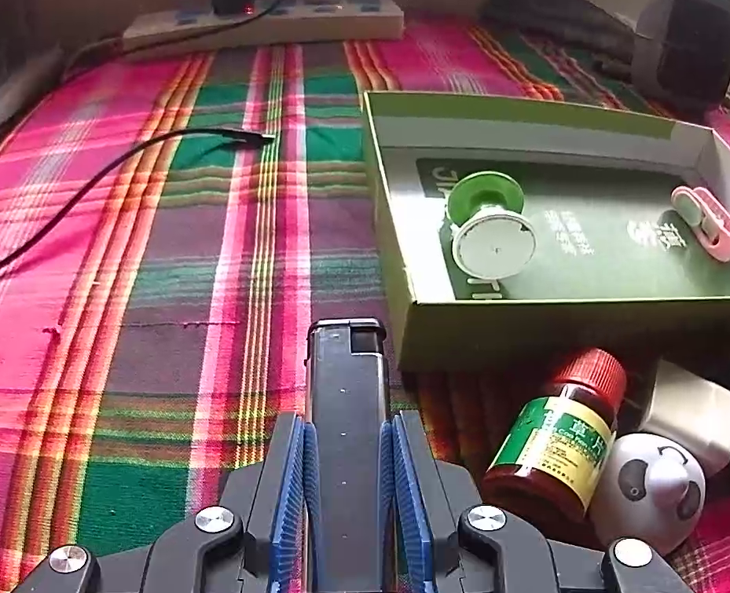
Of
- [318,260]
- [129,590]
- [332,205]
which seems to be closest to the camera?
[129,590]

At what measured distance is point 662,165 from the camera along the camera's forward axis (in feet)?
0.891

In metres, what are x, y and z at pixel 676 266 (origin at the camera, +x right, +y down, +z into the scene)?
(0.160, -0.016, 0.211)

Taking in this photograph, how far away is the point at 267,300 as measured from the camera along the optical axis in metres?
0.185

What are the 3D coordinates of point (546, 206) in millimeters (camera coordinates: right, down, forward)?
(93, -46, 233)

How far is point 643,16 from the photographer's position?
0.331m

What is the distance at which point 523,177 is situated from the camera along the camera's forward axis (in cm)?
24.8

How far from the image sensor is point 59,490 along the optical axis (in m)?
0.127

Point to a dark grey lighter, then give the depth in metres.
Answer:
(346, 396), 0.128 metres

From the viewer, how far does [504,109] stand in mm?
246

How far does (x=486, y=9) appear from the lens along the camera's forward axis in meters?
0.473

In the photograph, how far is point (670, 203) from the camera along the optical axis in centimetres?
24.8

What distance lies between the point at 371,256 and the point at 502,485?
114mm

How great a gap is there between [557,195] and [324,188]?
0.403ft

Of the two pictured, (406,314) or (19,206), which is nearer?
(406,314)

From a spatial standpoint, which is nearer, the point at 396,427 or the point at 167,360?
the point at 396,427

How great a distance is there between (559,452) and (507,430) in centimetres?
3.8

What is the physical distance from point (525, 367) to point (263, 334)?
97 mm

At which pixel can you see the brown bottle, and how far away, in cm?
(552,443), 11.8 cm
